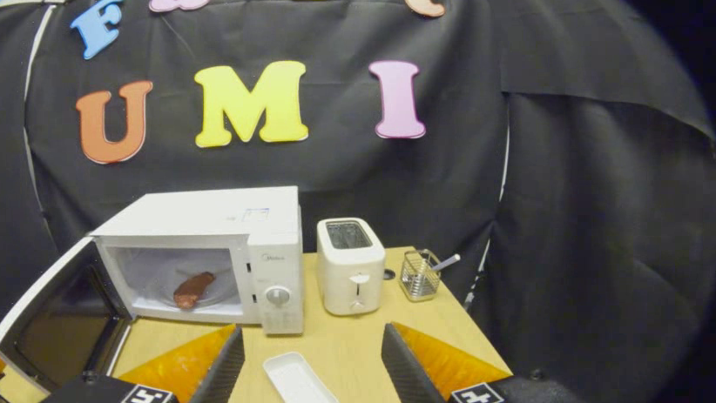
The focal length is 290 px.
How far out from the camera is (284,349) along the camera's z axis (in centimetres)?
45.6

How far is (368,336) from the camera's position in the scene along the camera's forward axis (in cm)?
51.6

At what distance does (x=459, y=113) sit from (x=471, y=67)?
9.11 inches

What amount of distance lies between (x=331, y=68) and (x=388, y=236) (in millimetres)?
708

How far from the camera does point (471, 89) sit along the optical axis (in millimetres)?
918

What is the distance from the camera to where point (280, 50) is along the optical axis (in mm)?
783

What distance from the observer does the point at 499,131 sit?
97.1 centimetres

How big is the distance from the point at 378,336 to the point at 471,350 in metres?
0.208

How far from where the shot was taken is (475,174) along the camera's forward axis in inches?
39.69

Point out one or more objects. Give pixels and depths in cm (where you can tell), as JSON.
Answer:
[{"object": "wire utensil holder", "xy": [418, 273]}, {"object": "empty white tray", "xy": [300, 386], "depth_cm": 36.5}, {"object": "white toaster", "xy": [351, 265], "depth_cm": 53.2}, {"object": "white microwave", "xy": [211, 236], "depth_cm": 40.5}]

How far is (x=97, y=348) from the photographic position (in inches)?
10.96

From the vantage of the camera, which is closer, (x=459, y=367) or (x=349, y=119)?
(x=459, y=367)

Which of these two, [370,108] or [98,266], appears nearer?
[98,266]

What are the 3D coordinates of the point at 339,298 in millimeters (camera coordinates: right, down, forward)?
(-34, 231, 556)

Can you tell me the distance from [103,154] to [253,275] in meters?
0.777

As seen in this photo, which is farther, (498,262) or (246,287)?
(498,262)

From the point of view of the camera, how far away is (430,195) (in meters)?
1.009

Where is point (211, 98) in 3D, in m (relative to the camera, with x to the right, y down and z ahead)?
(-0.453, -0.393, 0.754)
